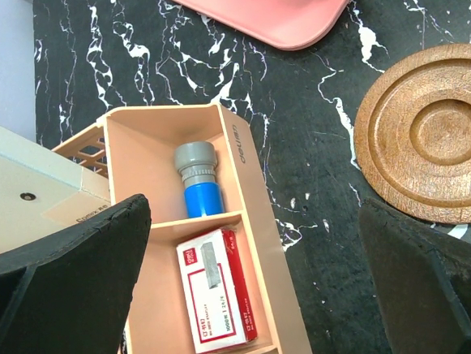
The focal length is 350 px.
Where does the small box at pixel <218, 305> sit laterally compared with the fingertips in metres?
left: 0.022
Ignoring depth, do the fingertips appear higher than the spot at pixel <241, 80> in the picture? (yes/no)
No
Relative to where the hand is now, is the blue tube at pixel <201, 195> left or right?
left
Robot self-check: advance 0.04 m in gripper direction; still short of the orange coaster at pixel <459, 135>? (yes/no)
Yes
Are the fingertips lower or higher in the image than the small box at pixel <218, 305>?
Higher
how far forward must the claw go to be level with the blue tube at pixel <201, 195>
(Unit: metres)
0.064
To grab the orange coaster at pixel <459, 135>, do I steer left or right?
right
